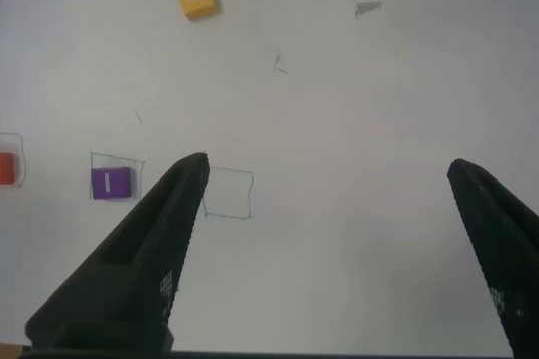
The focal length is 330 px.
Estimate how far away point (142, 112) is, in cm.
32.1
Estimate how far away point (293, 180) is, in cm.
33.6
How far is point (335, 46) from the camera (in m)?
0.329
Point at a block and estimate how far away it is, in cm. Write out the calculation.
Pixel: (109, 178)
Endpoints: (92, 184), (130, 182)
Span in pixels = √((130 - 92)² + (184 - 182)²) = 38 px
True span ≈ 3.5 cm
Distance = focal length × true span / span in pixels = 330 × 3.5 / 38 = 30.4 cm
